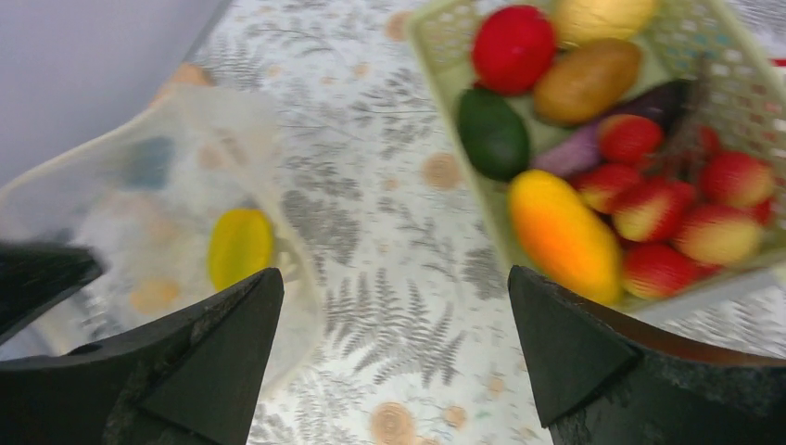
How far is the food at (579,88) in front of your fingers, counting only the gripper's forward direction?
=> 20.2 cm
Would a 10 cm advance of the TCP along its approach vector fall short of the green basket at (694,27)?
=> yes
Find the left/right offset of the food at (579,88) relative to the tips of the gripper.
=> right 14.4 cm
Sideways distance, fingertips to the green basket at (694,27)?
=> right 22.7 cm
